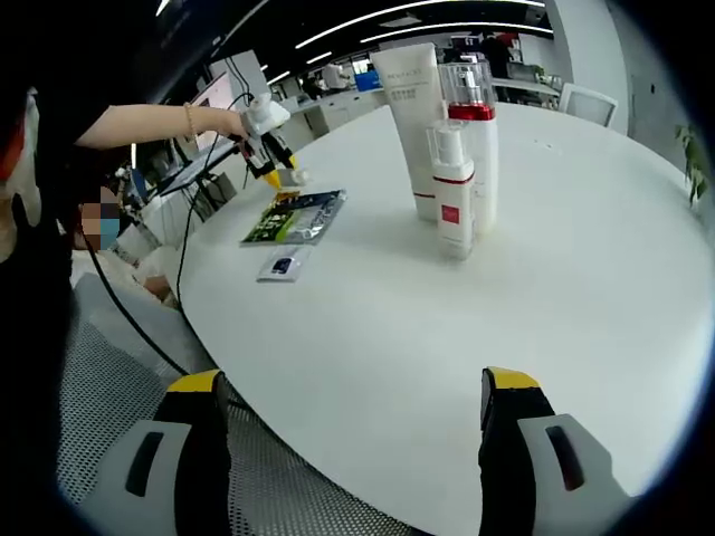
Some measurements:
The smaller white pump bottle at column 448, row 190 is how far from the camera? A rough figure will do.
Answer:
About 16 cm from the camera.
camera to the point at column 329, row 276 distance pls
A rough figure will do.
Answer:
Close to 24 cm.
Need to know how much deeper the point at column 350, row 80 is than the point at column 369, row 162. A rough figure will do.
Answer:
Roughly 325 cm.
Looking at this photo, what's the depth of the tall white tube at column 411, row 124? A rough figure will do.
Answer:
The tall white tube at column 411, row 124 sits about 18 cm away.
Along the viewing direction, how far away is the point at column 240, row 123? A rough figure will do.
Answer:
It's 36 cm away.
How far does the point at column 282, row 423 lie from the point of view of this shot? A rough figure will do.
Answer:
Somewhere near 15 cm.
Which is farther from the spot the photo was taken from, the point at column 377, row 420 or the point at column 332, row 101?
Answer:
The point at column 332, row 101 is more distant.
